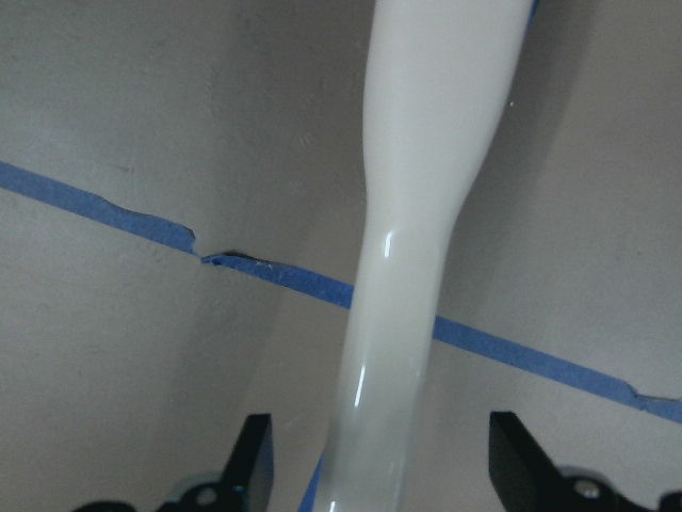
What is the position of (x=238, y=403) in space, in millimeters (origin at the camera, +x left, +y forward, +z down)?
(44, 211, 62)

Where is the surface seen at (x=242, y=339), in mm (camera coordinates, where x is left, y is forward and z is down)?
(41, 202, 33)

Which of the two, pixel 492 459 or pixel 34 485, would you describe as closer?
pixel 492 459

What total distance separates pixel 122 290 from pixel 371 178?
4.73 inches

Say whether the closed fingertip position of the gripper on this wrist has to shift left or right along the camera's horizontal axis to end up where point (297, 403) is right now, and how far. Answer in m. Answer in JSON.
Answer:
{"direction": "left", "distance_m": 0.031}

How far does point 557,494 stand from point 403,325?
0.051 meters

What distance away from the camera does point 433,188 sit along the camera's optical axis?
0.130 m

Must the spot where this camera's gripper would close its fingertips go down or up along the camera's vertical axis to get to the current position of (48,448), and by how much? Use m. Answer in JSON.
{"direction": "down", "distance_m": 0.028}

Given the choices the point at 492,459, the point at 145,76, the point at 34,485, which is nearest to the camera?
the point at 492,459

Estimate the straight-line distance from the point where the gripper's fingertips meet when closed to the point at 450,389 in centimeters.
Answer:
5.6

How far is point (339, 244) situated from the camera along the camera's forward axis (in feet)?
0.623

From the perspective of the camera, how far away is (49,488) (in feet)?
0.743

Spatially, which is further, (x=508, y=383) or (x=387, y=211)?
(x=508, y=383)

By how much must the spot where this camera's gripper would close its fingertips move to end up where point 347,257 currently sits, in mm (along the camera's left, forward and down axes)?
(10, 31, -58)

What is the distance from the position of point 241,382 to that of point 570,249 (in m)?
0.142

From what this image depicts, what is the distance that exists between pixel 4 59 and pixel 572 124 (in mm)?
202

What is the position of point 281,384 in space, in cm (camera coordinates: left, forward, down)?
(2.5, 20.8, 5.3)

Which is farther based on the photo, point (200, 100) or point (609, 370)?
point (609, 370)

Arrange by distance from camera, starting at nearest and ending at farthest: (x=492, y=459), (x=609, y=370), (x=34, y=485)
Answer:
(x=492, y=459)
(x=609, y=370)
(x=34, y=485)

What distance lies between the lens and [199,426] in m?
0.215

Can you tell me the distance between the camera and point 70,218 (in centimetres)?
19.0

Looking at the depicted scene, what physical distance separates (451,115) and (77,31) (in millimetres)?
134

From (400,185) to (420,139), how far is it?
1.3 centimetres

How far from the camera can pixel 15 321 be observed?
0.203 meters

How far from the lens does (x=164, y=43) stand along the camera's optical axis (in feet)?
0.561

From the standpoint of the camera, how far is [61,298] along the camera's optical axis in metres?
0.199

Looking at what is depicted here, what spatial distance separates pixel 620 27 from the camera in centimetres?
16.5
